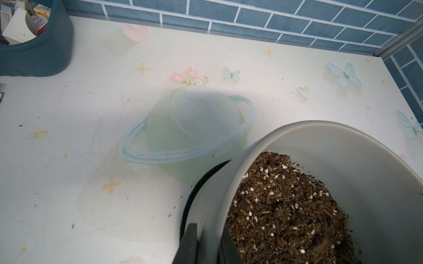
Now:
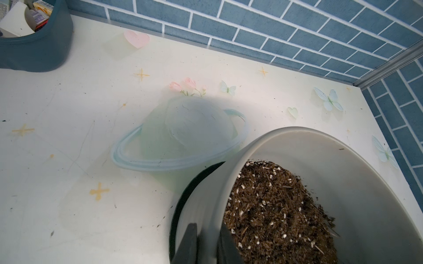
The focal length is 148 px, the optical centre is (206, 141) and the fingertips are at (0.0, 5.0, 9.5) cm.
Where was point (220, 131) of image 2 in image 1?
[226, 119]
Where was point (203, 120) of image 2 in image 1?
[208, 108]
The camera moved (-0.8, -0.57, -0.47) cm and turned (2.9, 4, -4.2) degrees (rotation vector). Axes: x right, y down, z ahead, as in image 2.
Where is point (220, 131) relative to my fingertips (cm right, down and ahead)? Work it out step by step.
In image 1: (226, 119)
Lens distortion: small
With the camera's turn undone = (226, 119) rotated by (-2.9, -4, 4.2) degrees = (217, 128)
Disparity in x = 217 − 220 = -3 px, too small to triangulate
Depth ≈ 31.1 cm
Right of the camera ≈ 2.9 cm
Down from the camera ≈ -1.8 cm
Offset = (right, down, depth) − fingertips = (2.9, -1.8, 31.1) − (0.0, 5.0, 9.5) = (2.9, -6.8, 21.6) cm
Between the fingers? no
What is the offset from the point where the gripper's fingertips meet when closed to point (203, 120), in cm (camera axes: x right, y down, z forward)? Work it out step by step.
In image 1: (208, 108)
Lens distortion: small
With the camera's turn undone = (208, 108) rotated by (-2.9, -4, 4.2) degrees = (200, 116)
Disparity in y = 116 − 120 = -4 px, too small to triangulate
Depth ≈ 30.9 cm
Right of the camera ≈ -0.6 cm
Down from the camera ≈ -4.1 cm
Offset = (right, down, depth) − fingertips = (-0.6, -4.1, 30.9) − (0.0, 5.0, 9.5) = (-0.6, -9.1, 21.4) cm
Between the fingers? no
